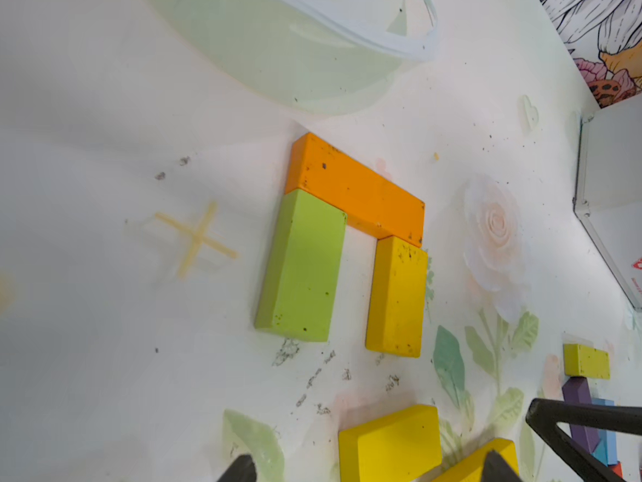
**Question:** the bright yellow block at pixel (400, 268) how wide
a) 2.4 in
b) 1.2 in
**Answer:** b)

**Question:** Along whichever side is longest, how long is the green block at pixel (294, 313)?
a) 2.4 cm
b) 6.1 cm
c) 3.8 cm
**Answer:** b)

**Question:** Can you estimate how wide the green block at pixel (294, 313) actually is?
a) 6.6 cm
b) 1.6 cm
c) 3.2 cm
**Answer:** c)

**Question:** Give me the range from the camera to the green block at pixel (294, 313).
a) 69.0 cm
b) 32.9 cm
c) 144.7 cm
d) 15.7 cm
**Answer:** d)

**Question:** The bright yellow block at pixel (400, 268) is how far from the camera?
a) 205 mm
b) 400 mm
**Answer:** a)

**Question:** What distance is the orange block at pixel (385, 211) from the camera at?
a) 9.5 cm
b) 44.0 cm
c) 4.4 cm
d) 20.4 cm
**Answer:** d)

